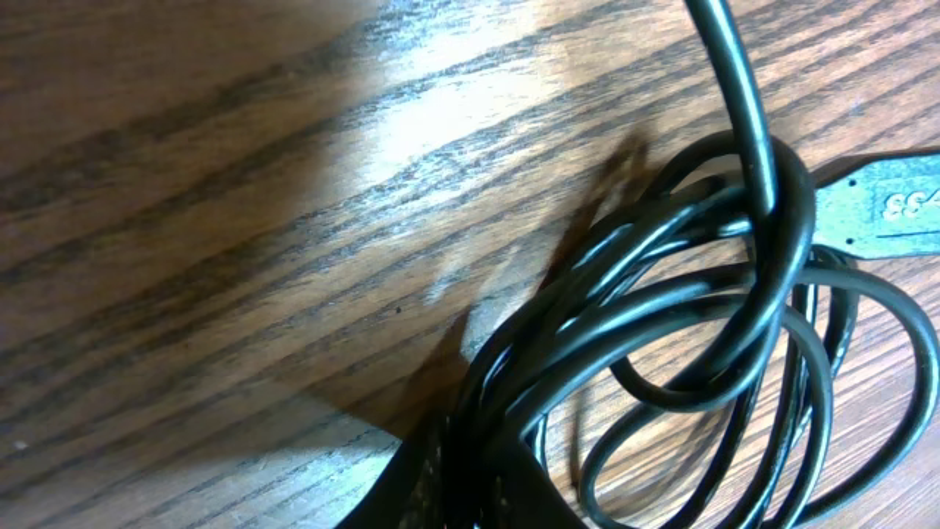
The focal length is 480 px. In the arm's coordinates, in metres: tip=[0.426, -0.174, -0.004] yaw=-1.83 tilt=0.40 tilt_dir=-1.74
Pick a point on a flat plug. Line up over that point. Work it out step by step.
Flat plug: pixel (889, 207)
Where the gripper would land: (459, 422)
Offset right in the image ≈ 0.097 m
Offset up in the image ≈ 0.038 m
Image right, in the arm's axes = (cos(yaw), sin(yaw)) = (cos(-1.83), sin(-1.83)) = (-0.256, -0.967)
Image up, in the arm's axes = (-sin(yaw), cos(yaw)) = (0.967, -0.256)
Move = offset right × image right + offset up × image up = 0.097 × (-0.256, -0.967) + 0.038 × (0.967, -0.256) = (0.012, -0.104) m
Target = tip + move = (0.426, -0.174) + (0.012, -0.104) = (0.438, -0.278) m
Length of the move = √(0.012² + (-0.104)²) = 0.105 m
Lined up before moving (within 0.02 m)? 0.105 ≥ 0.02, so no
